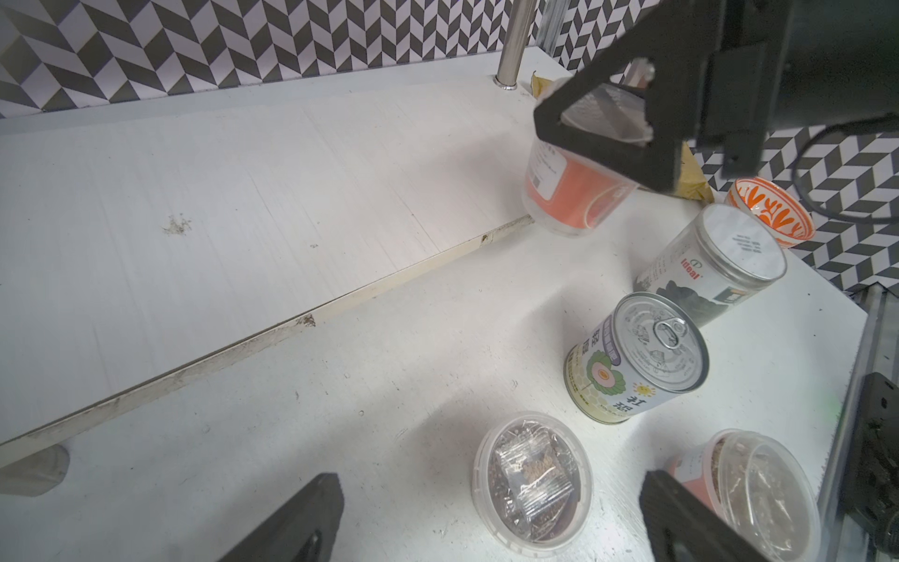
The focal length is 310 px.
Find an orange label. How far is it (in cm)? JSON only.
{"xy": [573, 185], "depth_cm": 20.5}
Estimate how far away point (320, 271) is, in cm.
21.0
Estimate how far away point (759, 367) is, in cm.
34.4
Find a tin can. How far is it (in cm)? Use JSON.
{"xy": [637, 360], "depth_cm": 21.2}
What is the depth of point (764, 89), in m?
0.115
